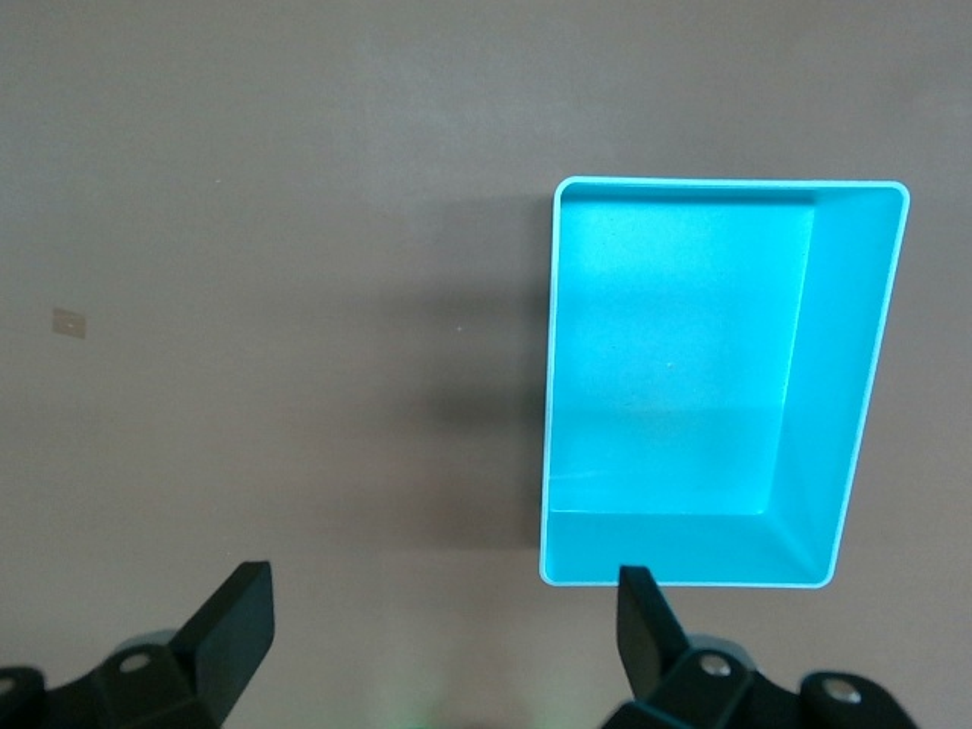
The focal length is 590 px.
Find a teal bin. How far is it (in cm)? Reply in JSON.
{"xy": [720, 304], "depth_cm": 51.6}
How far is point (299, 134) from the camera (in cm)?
48.0
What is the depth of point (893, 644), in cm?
61.8
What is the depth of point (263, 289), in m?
0.516
